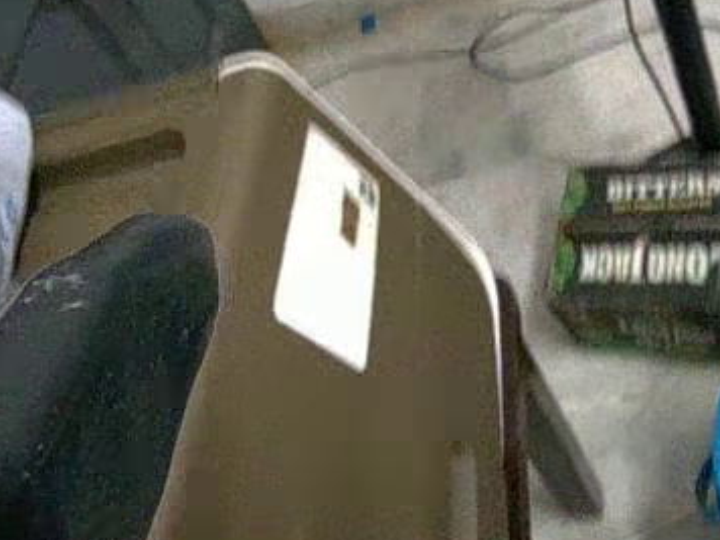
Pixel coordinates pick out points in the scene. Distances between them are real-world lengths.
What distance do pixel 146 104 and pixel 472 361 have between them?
0.656 ft

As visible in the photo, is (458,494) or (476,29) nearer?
(458,494)

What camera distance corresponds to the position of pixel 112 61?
1.031m

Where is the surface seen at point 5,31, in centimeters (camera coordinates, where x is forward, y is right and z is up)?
(86.8, -36.9, 24.9)

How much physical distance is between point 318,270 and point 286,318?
0.108 ft

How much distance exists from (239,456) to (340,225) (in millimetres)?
121

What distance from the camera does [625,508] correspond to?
86.7 cm

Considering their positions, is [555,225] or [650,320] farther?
[555,225]

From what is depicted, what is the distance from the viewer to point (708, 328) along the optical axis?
2.743 feet

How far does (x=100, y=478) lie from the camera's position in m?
0.072

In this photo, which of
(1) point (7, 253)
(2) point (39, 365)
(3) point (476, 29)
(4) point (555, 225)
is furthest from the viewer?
(3) point (476, 29)

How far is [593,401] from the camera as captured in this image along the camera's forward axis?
0.938 meters

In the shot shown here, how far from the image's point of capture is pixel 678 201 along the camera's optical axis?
0.862 m

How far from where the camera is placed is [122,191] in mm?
366

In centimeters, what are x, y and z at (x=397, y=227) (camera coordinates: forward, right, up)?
(39.5, 1.8, 2.0)

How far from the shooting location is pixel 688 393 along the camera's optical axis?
0.902m

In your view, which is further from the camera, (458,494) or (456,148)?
(456,148)

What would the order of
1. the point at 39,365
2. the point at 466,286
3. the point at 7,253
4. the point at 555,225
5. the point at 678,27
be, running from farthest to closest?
the point at 555,225 > the point at 678,27 > the point at 466,286 > the point at 7,253 > the point at 39,365

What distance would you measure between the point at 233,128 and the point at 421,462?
0.158 m

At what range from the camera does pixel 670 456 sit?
34.49 inches

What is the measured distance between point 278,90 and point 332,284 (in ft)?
0.289

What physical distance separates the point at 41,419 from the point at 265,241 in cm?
25.3

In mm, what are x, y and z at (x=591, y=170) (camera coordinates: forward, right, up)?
(934, 268, 114)
